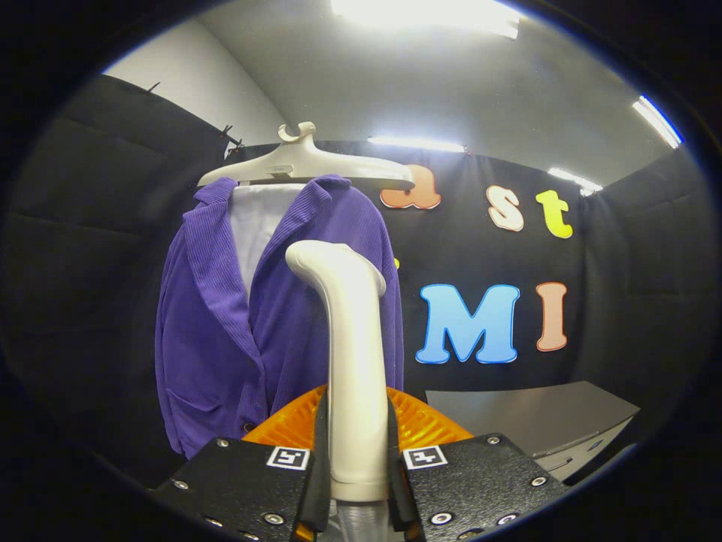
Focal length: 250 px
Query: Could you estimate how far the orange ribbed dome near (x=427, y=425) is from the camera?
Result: 8.3cm.
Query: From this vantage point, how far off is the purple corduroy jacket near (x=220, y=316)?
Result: 24.1cm.
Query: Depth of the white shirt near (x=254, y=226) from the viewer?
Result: 31.8cm.
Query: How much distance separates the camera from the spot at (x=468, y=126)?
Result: 226.1cm.
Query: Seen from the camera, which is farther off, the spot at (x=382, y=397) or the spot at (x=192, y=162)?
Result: The spot at (x=192, y=162).
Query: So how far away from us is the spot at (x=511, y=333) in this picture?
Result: 71.2cm.
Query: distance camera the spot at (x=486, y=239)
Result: 81.8cm.
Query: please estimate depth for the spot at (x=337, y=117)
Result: 255.5cm.
